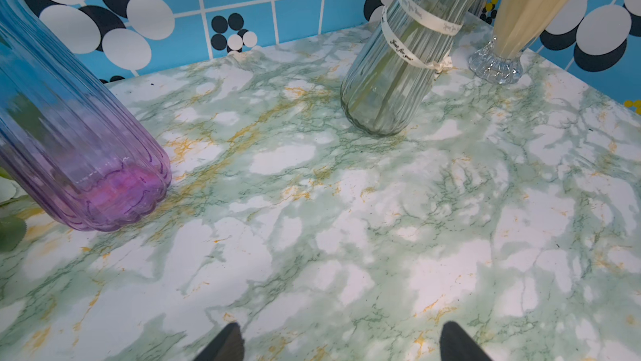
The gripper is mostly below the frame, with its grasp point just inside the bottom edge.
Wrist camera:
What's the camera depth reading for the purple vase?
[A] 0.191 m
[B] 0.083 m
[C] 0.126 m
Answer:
A
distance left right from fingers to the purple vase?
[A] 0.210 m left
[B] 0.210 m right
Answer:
A
